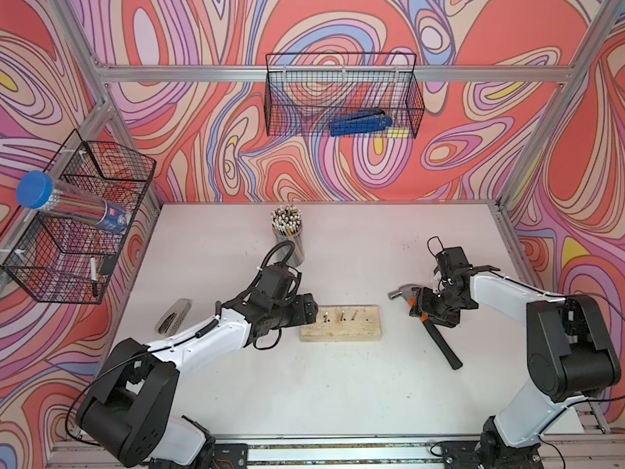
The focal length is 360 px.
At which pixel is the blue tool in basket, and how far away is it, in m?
(350, 123), 0.834 m
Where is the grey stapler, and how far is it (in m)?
(170, 320), 0.934 m
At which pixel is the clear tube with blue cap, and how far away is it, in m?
(39, 189), 0.626 m
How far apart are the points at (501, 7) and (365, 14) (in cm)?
30.6
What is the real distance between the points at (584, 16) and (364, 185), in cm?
68.1
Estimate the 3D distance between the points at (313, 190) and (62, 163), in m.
0.710
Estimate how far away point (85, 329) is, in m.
0.872
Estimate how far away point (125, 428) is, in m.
0.431
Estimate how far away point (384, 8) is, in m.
0.833
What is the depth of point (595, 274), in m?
0.861
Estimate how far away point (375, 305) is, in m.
0.960
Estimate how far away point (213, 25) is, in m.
0.851
